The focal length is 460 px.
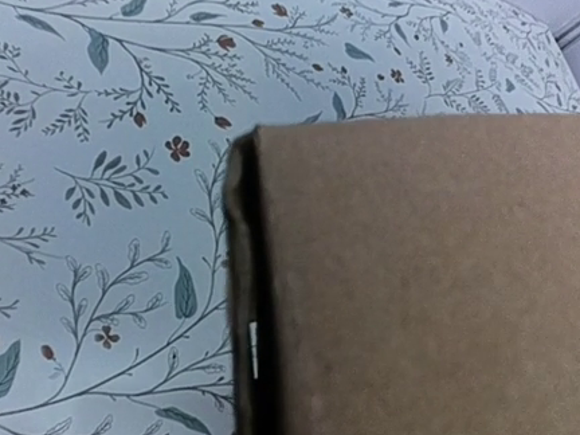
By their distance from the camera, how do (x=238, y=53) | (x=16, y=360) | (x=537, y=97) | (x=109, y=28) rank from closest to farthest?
(x=16, y=360), (x=109, y=28), (x=238, y=53), (x=537, y=97)

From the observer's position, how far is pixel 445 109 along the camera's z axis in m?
0.432

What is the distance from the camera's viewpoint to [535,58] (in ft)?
2.018

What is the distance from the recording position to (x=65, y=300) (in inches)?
8.62

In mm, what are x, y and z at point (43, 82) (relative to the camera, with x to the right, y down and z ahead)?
(-155, -86, 252)

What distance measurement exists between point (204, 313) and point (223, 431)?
0.068m

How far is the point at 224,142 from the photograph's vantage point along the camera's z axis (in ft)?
0.980

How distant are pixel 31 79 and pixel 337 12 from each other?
285 millimetres

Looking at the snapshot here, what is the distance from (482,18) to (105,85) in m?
0.534

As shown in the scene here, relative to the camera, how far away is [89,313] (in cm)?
22.3

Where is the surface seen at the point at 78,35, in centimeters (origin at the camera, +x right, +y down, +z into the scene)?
(-14.4, -12.5, 27.4)

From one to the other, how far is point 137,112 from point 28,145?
7.3 centimetres

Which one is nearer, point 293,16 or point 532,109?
point 293,16

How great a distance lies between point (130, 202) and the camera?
0.837ft

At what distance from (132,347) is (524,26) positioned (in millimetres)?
744

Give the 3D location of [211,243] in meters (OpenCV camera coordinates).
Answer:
(-0.047, 0.016, 0.270)

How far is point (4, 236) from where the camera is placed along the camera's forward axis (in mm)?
213

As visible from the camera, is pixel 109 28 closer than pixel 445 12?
Yes

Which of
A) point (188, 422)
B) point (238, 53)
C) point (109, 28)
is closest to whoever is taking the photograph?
point (188, 422)

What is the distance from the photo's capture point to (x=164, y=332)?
239mm

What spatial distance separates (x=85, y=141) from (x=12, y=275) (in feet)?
0.300

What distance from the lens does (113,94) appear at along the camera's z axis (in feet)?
0.895

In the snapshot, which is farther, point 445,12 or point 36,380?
point 445,12
